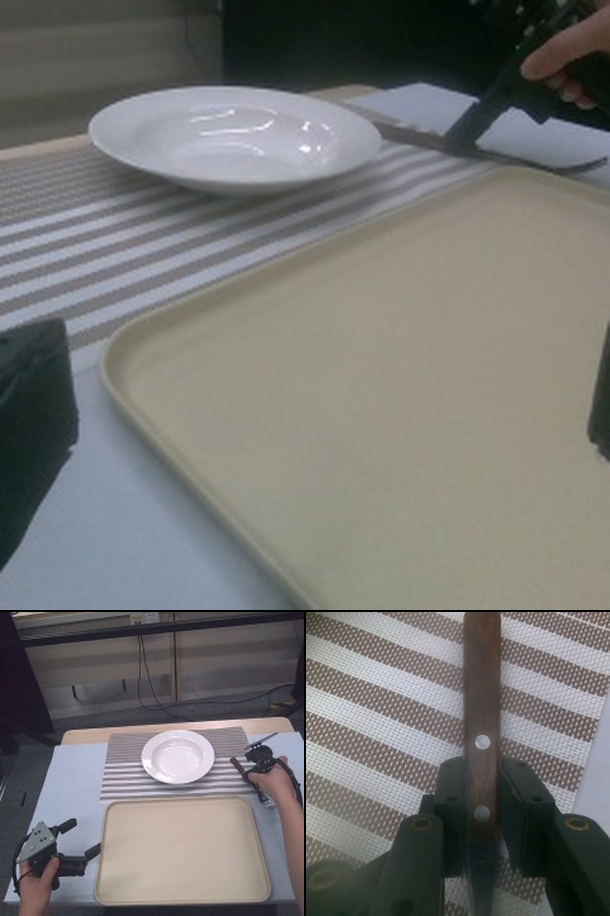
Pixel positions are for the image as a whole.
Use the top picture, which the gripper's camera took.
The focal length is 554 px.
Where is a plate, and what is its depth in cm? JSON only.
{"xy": [234, 135], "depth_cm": 46.8}
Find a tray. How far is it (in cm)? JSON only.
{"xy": [448, 382], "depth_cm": 24.1}
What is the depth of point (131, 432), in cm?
21.1
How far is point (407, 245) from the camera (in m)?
0.339
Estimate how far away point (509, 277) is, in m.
0.316
